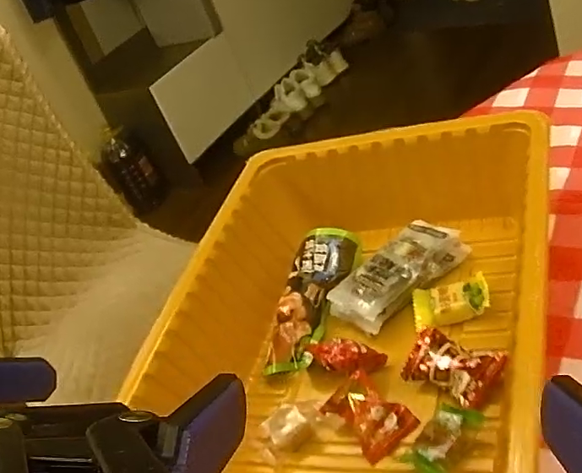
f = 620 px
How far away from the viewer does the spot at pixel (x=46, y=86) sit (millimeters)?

2103 millimeters.

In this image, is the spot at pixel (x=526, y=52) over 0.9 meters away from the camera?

Yes.

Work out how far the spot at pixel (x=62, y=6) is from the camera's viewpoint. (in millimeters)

2031 millimeters.

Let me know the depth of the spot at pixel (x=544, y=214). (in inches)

12 inches.

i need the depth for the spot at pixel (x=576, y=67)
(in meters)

0.52 meters.

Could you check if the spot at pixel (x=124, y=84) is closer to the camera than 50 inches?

No.

